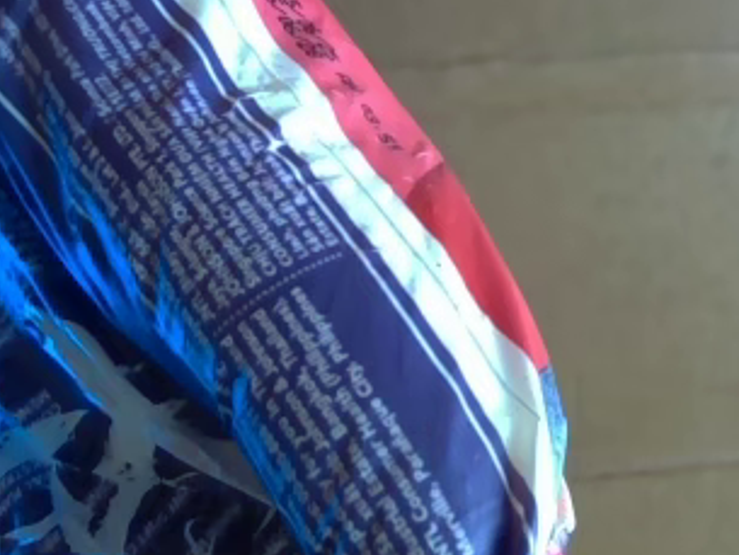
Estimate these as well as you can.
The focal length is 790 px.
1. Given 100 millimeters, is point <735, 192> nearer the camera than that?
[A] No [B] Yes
[A]
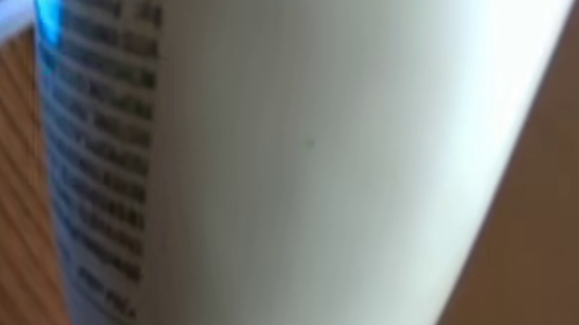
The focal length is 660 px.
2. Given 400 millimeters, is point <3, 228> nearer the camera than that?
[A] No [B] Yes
[B]
